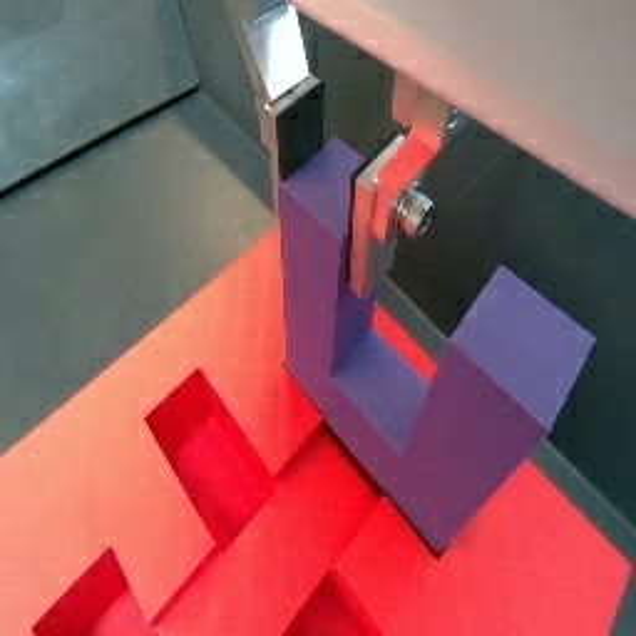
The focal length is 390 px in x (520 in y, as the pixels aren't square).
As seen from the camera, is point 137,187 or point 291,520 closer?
point 291,520

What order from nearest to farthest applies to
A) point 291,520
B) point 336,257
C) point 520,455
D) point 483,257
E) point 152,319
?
point 520,455
point 336,257
point 291,520
point 483,257
point 152,319

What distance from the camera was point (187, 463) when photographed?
230 millimetres

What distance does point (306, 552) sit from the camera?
0.592 feet

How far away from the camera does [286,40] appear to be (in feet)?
0.414

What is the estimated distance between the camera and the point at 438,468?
0.146 meters

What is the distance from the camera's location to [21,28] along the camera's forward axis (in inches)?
13.23

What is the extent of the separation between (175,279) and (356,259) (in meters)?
0.208

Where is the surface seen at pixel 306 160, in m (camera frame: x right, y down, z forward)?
(-0.002, -0.045, 0.147)

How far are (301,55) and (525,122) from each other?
3.48 inches

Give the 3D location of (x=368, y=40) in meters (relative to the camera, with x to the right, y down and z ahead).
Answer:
(0.012, -0.043, 0.079)

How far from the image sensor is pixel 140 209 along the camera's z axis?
0.334 m

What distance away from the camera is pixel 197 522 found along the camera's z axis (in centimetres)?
17.5

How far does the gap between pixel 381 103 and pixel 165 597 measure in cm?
25.7

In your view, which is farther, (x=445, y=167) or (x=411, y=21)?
(x=445, y=167)

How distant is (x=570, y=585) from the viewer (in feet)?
0.561

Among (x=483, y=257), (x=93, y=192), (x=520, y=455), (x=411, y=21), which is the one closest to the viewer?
(x=411, y=21)

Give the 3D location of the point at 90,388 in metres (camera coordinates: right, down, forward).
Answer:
(-0.115, 0.028, 0.201)

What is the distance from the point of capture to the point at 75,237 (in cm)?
31.7

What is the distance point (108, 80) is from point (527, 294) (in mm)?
399

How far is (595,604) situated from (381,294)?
187mm

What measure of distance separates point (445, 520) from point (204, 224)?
256 millimetres

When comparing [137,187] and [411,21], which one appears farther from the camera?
[137,187]
